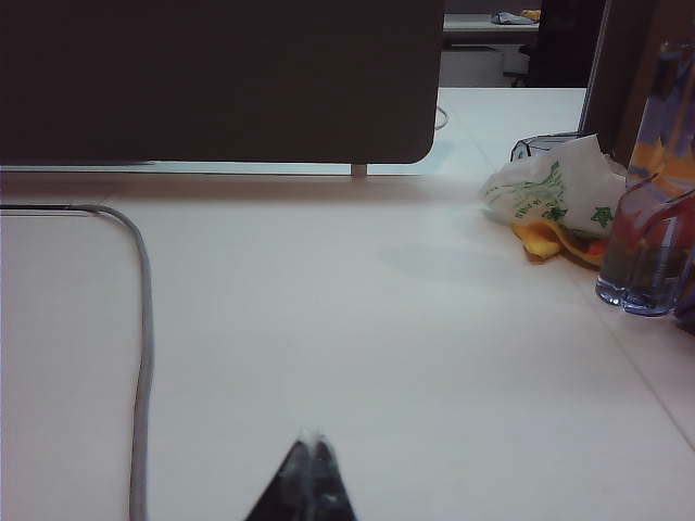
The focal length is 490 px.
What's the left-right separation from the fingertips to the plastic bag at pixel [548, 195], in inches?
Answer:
7.4 in to the right
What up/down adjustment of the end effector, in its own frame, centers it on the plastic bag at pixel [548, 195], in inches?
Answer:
1.9 in down
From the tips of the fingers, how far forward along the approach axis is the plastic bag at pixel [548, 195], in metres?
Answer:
about 0.350 m
